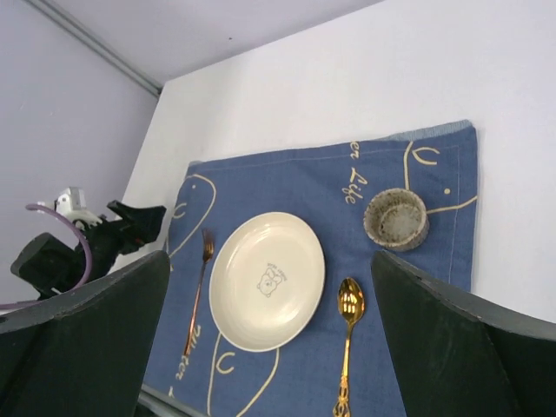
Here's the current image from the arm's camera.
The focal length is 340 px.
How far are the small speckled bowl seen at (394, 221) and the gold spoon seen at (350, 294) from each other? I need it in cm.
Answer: Approx. 10.7 centimeters.
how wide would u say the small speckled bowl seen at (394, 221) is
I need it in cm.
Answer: Approx. 7.3 centimeters.
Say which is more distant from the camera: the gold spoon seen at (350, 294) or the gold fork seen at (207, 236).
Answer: The gold fork.
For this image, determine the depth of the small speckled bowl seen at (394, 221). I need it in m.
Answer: Approx. 0.425 meters.
